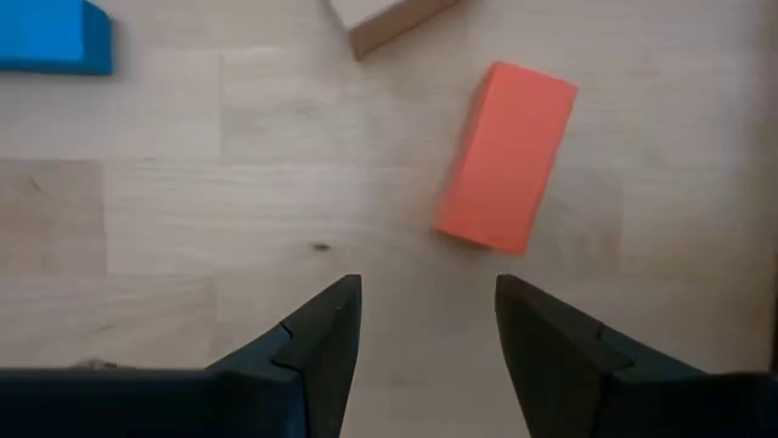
What left-right shift would put the TCP in line with the blue block seen at (x=55, y=31)? Measure in millimetres.
Answer: 137 millimeters to the left.
Does the extended centerline of the gripper come within 44 millimeters of the orange block seen at (x=523, y=108)?
Answer: No.
camera image wise should i go up or down to be aiming at the blue block seen at (x=55, y=31)
Answer: Up.
Measured only along the gripper's pointing direction, how far away from the fingertips is the blue block seen at (x=55, y=31)? Measure in millimetres.
Answer: ~68 millimeters.
